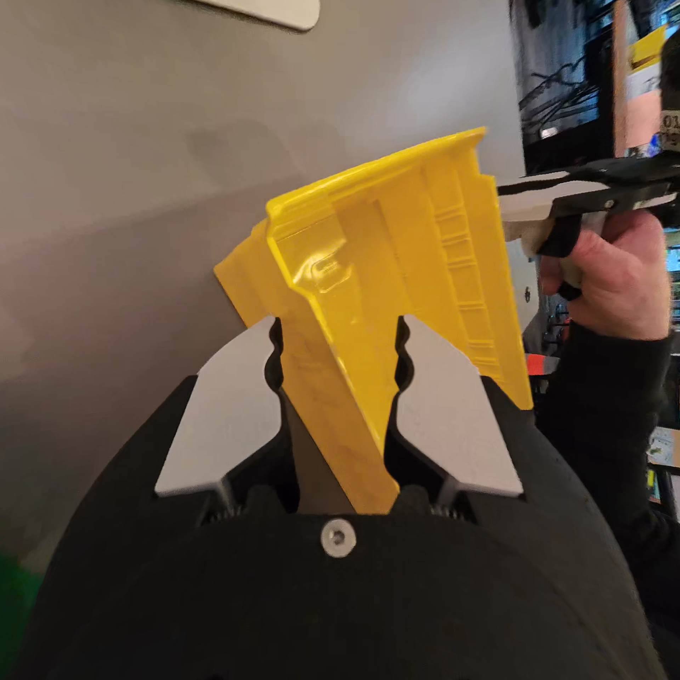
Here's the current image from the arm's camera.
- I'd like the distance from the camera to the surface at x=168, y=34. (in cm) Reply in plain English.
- Seen from the camera, the surface at x=168, y=34 lies at a depth of 16.6cm.
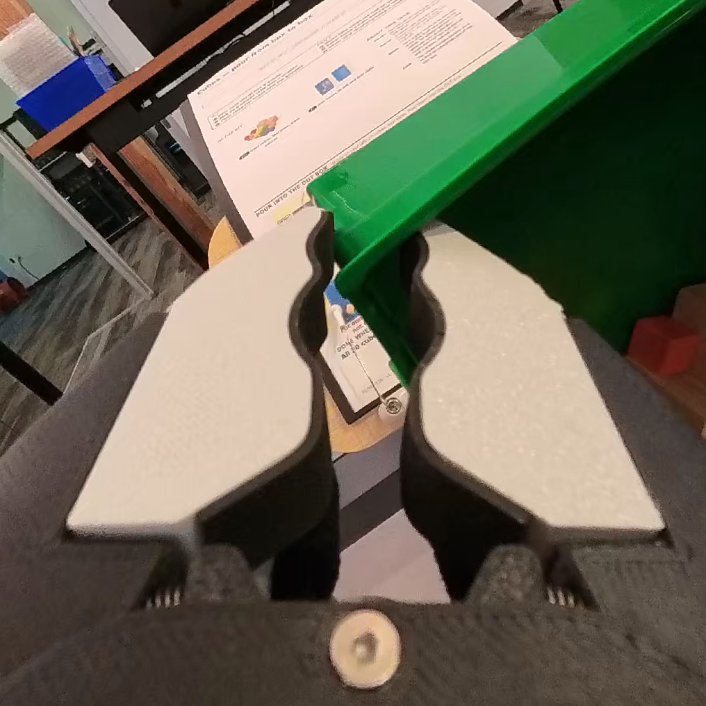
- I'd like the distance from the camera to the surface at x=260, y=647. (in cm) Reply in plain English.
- Seen from the camera, the surface at x=260, y=647 lies at a depth of 5.4cm.
